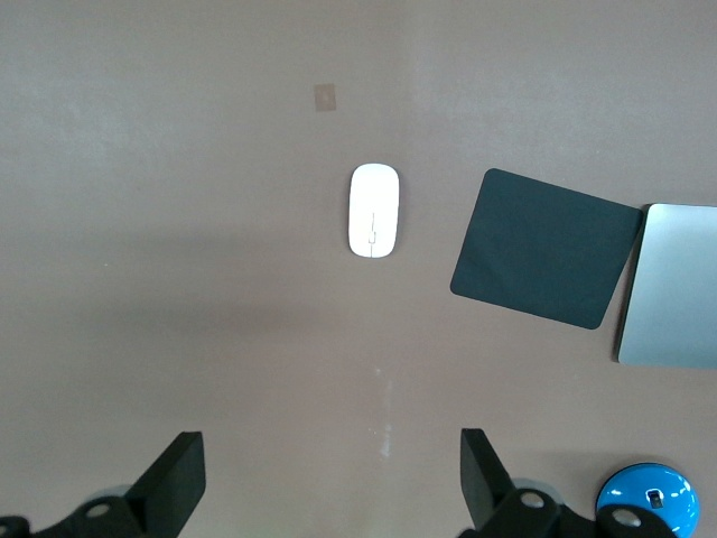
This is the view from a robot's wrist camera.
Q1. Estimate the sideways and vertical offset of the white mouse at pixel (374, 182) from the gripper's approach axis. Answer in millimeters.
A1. 25 mm to the right / 140 mm up

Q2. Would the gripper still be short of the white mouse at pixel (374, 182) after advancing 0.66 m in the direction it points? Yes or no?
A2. no

